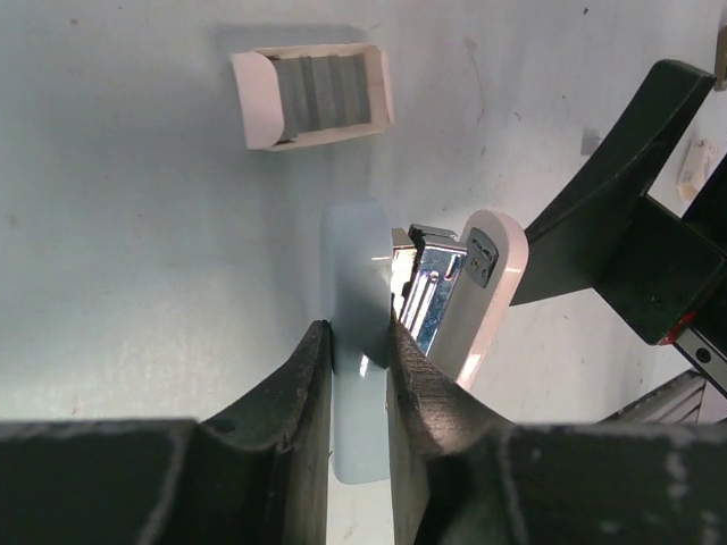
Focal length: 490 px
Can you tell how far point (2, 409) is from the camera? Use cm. Roughly 13.4 cm from the viewpoint.
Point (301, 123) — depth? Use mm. Around 178 mm.
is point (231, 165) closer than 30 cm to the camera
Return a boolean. true
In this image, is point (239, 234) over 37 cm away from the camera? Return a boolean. false
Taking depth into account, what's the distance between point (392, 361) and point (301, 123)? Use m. Around 0.103 m.
